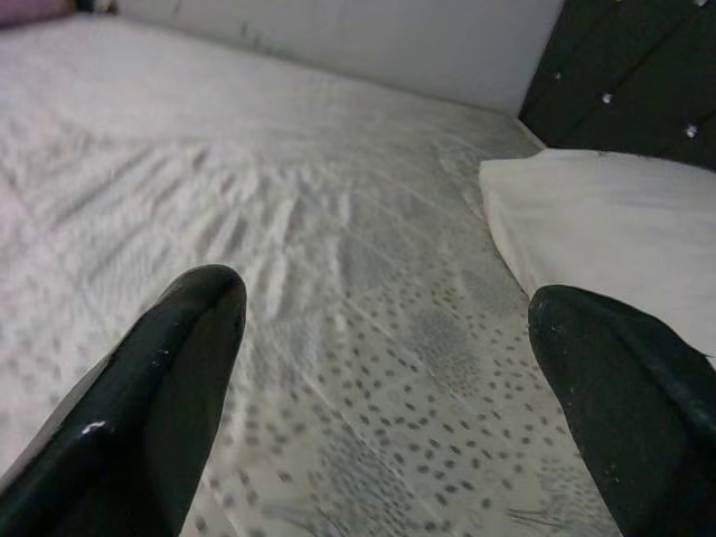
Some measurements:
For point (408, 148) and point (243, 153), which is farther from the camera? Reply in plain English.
Looking at point (408, 148) and point (243, 153), the one further back is point (408, 148).
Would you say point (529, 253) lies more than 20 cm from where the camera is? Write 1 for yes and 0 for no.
1
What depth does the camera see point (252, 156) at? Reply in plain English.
From where the picture was taken, point (252, 156) is about 67.1 cm away.
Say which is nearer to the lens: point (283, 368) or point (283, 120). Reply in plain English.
Of point (283, 368) and point (283, 120), the shallower in depth is point (283, 368).
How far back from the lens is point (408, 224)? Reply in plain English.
Point (408, 224) is at a depth of 60.6 cm.
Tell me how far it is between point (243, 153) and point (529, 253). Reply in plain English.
The real-world distance between point (243, 153) and point (529, 253) is approximately 42.8 cm.
